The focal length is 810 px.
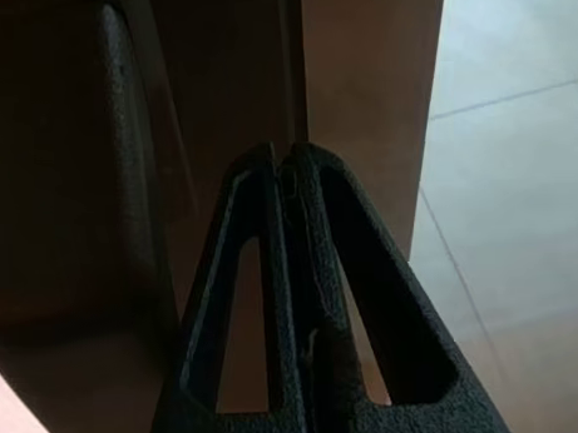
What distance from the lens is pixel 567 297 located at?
49.65 inches

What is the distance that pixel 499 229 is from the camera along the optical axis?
132.5cm

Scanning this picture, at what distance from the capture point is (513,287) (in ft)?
4.168

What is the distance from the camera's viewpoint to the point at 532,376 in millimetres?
1208

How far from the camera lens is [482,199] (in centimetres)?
135.7

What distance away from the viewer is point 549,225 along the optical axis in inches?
52.03
